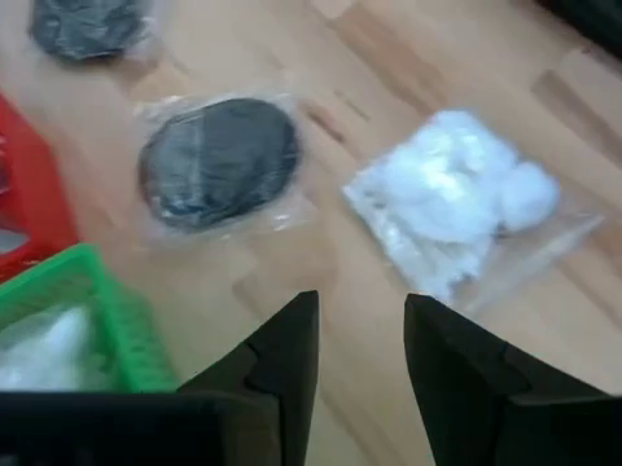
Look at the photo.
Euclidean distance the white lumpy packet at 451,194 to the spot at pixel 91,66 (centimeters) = 24.9
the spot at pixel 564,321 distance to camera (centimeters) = 20.1
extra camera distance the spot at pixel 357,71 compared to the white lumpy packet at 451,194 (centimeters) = 6.0
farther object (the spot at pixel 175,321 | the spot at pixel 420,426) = spot at pixel 175,321
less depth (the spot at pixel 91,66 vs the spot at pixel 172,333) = spot at pixel 172,333
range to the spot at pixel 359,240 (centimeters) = 22.7
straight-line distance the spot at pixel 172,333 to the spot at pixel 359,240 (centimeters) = 11.2
